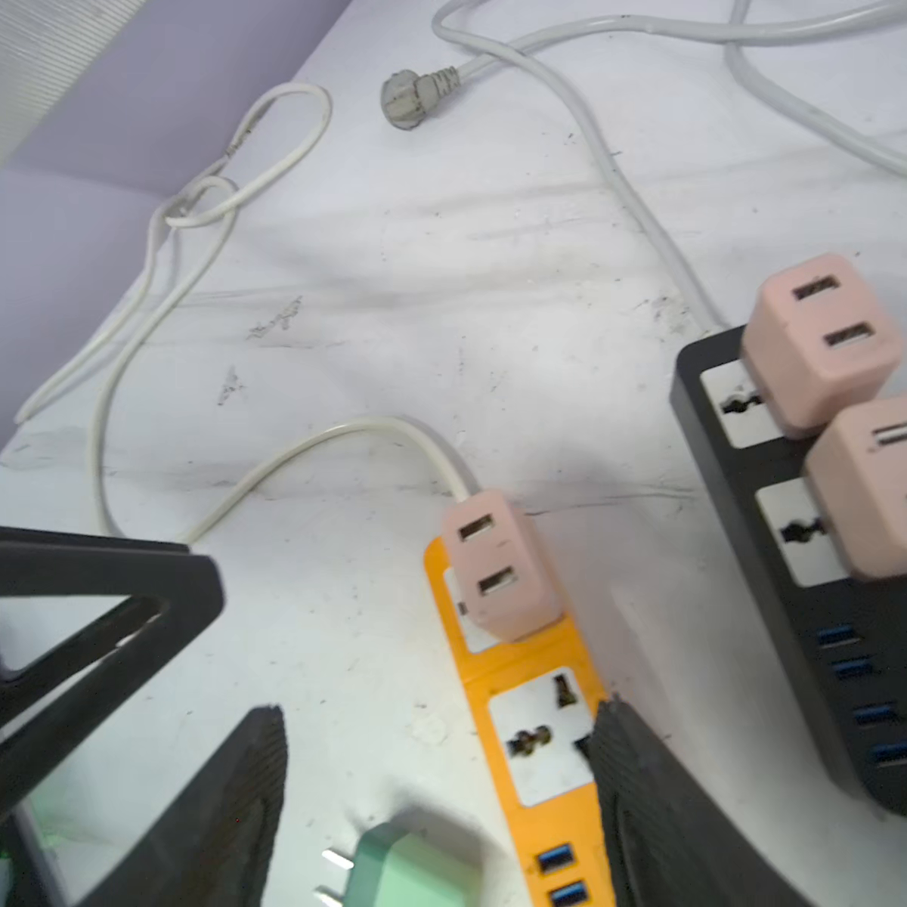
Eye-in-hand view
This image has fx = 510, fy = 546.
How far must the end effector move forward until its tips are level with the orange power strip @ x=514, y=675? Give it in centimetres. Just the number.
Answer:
7.3
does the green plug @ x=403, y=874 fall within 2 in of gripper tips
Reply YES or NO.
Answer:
NO
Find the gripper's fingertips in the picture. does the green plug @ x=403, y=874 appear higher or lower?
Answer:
lower
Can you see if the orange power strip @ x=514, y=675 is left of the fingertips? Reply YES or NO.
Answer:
NO
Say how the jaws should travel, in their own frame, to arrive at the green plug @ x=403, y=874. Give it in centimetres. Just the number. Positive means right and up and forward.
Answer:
[-0.9, -12.7, 3.7]
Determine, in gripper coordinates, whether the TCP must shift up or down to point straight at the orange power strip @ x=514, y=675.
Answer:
down
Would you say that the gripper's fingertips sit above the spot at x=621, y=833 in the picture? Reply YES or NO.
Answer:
YES
